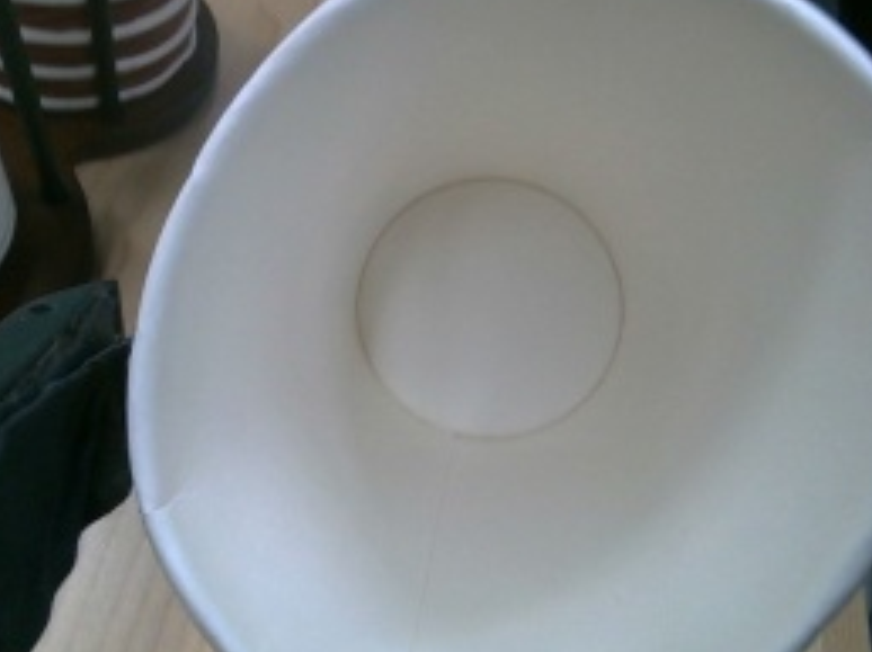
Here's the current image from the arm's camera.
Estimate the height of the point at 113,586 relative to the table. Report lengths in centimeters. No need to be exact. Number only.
0
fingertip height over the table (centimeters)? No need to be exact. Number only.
11
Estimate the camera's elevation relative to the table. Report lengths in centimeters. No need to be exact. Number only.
21
